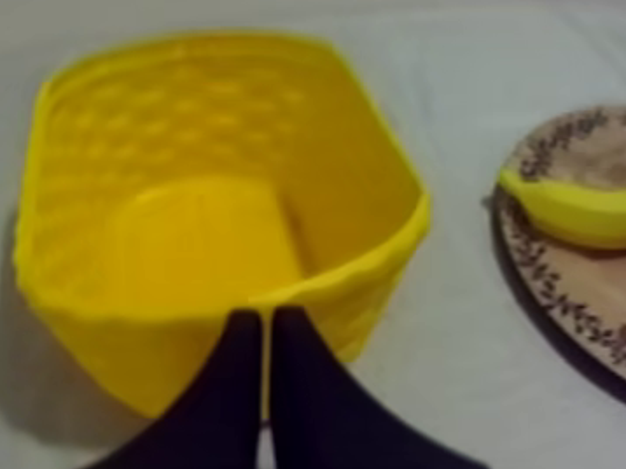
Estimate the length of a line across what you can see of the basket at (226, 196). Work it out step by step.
True size: about 19.4 cm
Edges: (17, 267), (403, 155)
Apparent size = sqrt((403 - 17)^2 + (267 - 155)^2) = 402 px
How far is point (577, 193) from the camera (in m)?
0.41
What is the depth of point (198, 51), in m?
0.45
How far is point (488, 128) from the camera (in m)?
0.54
